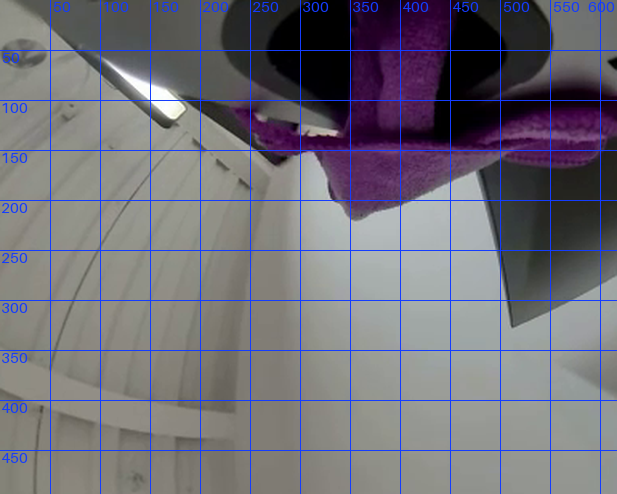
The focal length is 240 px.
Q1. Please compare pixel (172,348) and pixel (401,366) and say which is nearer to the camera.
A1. pixel (401,366)

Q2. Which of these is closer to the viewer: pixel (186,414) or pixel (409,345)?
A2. pixel (409,345)

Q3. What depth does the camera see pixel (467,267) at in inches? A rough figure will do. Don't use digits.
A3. twenty-three inches

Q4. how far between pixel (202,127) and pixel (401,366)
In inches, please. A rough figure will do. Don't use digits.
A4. eighty inches

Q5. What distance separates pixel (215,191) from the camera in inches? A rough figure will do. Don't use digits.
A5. sixty-nine inches

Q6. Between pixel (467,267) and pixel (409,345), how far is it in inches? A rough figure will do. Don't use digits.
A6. eleven inches

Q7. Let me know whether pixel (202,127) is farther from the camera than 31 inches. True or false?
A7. true

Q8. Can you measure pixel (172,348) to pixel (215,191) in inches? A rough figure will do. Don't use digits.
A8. forty-three inches

